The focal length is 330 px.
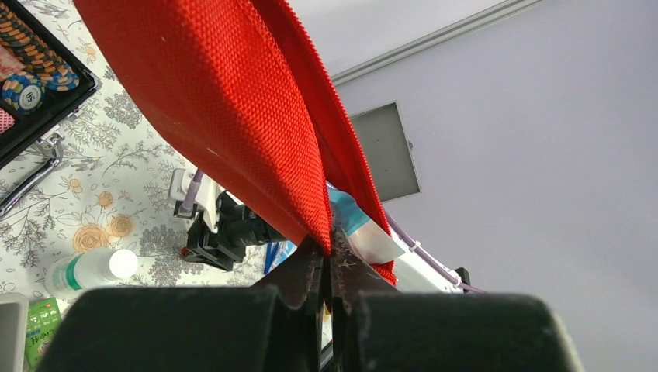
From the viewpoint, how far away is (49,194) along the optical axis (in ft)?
1.21

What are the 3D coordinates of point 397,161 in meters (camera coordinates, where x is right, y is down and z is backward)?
(0.176, -0.074, -0.877)

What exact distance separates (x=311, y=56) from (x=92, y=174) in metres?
0.44

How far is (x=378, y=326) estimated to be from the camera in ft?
0.10

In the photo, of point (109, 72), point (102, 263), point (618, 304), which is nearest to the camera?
point (102, 263)

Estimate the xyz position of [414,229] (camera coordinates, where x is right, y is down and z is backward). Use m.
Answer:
(0.245, 0.115, -0.970)

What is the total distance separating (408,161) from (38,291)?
747mm

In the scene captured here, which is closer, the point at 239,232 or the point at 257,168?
the point at 257,168

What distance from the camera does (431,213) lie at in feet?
3.12

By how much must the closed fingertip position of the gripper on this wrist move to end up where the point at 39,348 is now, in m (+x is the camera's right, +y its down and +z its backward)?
(-0.275, 0.133, -0.166)

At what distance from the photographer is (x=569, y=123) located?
810 millimetres

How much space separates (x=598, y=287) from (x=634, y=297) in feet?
0.21

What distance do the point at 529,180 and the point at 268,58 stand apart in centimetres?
92.7

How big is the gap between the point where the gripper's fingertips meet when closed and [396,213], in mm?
865

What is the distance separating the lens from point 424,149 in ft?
3.14

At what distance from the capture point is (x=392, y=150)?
34.83 inches

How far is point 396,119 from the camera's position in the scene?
0.87 metres

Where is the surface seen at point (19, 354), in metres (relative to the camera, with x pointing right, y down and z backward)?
(-0.274, 0.146, -0.293)

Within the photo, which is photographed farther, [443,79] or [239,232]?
[443,79]

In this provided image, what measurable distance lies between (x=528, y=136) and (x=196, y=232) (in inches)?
32.38

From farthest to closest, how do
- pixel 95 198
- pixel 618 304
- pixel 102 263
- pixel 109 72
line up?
pixel 618 304, pixel 109 72, pixel 95 198, pixel 102 263

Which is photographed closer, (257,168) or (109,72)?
(257,168)

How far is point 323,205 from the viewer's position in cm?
10.5

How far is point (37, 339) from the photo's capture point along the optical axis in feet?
1.03

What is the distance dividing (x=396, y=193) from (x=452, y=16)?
482 mm

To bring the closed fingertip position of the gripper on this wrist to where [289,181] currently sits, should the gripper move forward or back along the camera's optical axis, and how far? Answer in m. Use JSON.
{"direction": "back", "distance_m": 0.057}

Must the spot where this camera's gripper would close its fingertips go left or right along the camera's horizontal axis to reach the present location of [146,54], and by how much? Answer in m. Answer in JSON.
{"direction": "left", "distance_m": 0.043}
